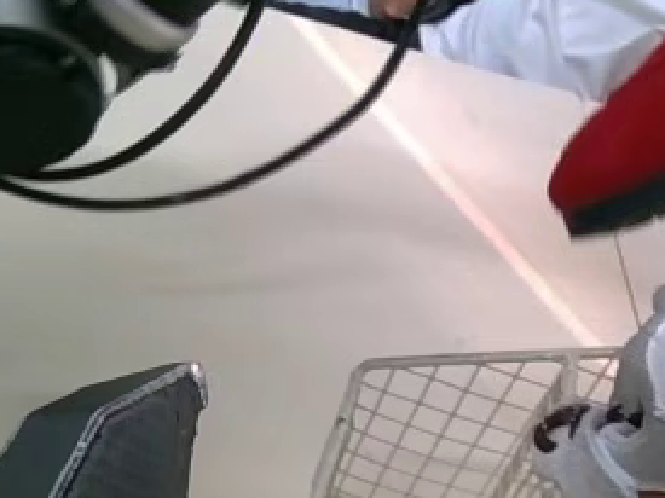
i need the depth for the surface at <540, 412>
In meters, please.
0.294 meters

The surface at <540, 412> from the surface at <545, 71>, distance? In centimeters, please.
68.9 centimeters

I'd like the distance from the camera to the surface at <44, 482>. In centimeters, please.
7.1 centimeters

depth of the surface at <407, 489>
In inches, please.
16.2 inches

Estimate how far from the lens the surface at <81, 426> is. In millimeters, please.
78 millimeters

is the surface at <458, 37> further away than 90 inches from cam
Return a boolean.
false

